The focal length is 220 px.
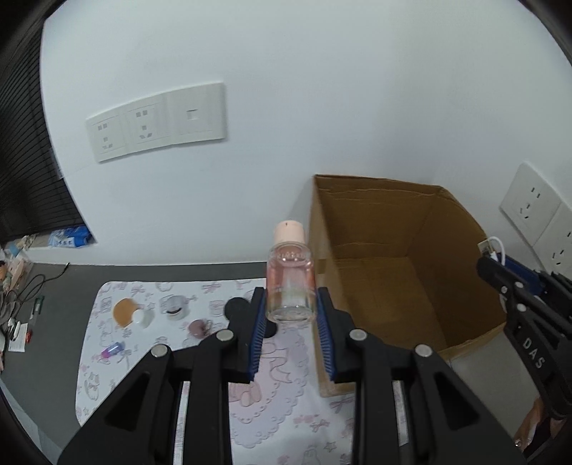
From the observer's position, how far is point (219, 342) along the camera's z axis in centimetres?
7.5

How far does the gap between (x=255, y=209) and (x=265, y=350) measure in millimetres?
252

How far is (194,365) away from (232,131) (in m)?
0.300

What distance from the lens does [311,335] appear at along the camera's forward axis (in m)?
0.371

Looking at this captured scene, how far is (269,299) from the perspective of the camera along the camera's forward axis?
4.73 inches

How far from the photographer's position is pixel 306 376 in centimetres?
31.4

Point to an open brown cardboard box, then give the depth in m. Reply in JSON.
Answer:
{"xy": [390, 229], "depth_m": 0.431}

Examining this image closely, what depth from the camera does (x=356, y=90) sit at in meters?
0.255

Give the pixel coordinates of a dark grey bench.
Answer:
[50,361]

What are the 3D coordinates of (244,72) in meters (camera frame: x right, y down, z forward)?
(-0.061, -0.214, 0.224)

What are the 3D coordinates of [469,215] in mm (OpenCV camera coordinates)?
(310, -36, 287)

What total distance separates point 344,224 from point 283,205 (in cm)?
12.4

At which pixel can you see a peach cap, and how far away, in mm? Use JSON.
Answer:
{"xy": [289, 232], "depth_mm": 144}

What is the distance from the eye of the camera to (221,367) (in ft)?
0.212

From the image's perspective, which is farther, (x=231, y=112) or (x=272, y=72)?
(x=231, y=112)

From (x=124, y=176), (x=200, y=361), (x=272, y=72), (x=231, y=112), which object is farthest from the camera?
(x=124, y=176)

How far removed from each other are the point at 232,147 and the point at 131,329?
41.2 cm

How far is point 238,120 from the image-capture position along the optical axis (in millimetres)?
273

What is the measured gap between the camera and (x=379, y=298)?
0.409 meters

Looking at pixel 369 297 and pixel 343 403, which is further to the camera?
pixel 369 297
